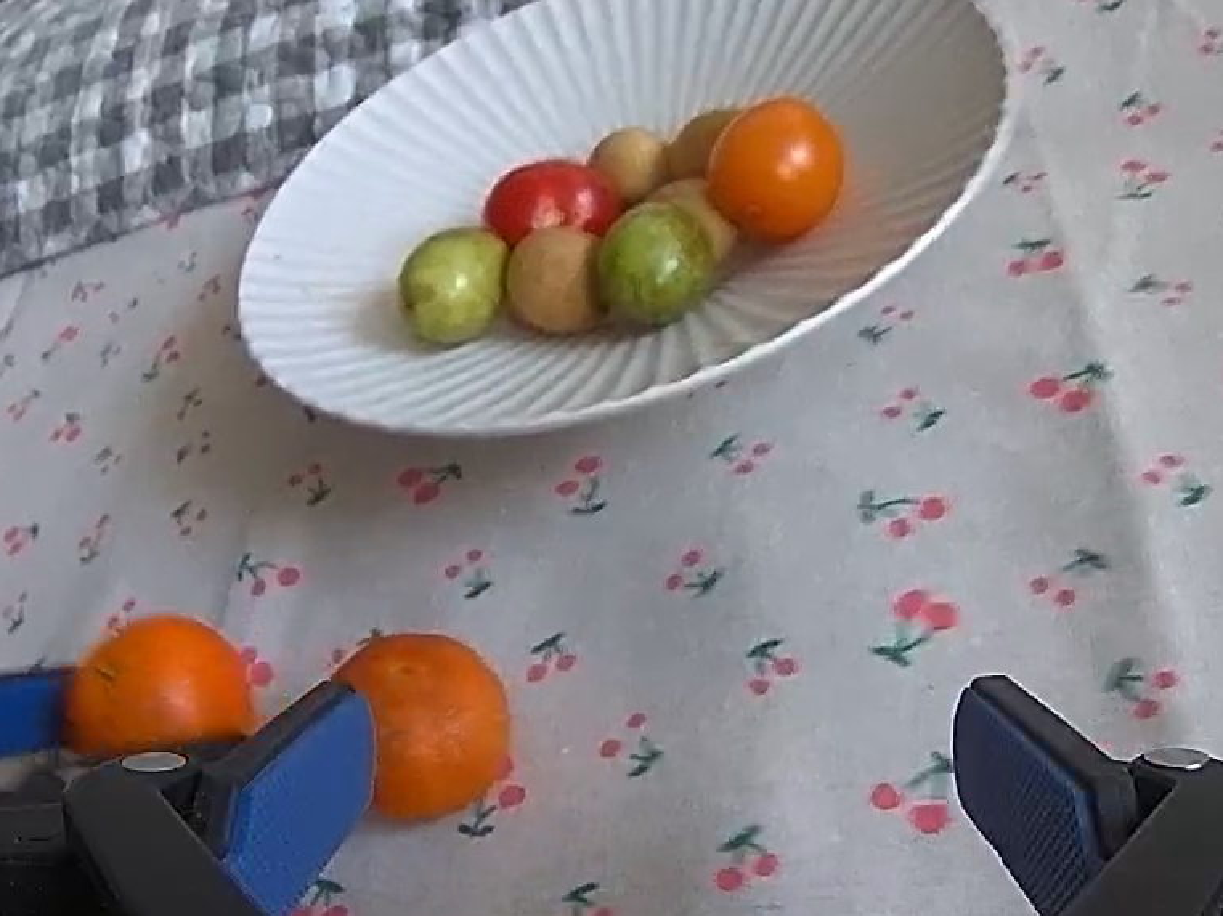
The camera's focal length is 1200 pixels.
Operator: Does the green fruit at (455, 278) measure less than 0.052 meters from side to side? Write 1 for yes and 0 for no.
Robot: 1
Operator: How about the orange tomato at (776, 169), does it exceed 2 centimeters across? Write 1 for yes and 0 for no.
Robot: 1
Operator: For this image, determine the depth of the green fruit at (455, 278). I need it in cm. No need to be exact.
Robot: The green fruit at (455, 278) appears at a camera distance of 29 centimeters.
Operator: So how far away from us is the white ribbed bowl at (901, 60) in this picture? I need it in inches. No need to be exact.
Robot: The white ribbed bowl at (901, 60) is at a depth of 13 inches.
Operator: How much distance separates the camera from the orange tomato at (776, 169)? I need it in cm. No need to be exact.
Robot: The distance between the lens and the orange tomato at (776, 169) is 29 centimeters.
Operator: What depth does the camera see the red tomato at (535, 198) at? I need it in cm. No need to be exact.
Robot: In camera coordinates, the red tomato at (535, 198) has a depth of 31 centimeters.
